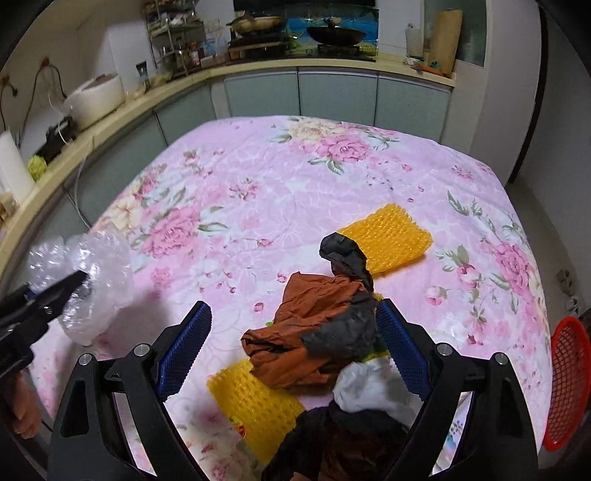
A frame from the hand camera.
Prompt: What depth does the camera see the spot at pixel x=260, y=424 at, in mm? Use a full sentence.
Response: Relative to the camera, the spot at pixel x=260, y=424 sits at a depth of 109 mm.

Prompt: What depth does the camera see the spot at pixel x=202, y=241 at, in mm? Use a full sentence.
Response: Relative to the camera, the spot at pixel x=202, y=241 sits at a depth of 229 mm.

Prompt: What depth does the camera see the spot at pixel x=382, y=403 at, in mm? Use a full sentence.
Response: Relative to the camera, the spot at pixel x=382, y=403 sits at a depth of 78 mm.

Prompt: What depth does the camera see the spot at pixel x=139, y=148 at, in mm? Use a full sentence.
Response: Relative to the camera, the spot at pixel x=139, y=148 sits at a depth of 566 mm.

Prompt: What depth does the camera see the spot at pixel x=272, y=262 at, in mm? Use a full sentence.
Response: Relative to the camera, the spot at pixel x=272, y=262 sits at a depth of 208 mm.

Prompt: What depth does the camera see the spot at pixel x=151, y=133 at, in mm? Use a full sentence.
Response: Relative to the camera, the spot at pixel x=151, y=133 sits at a depth of 603 mm.

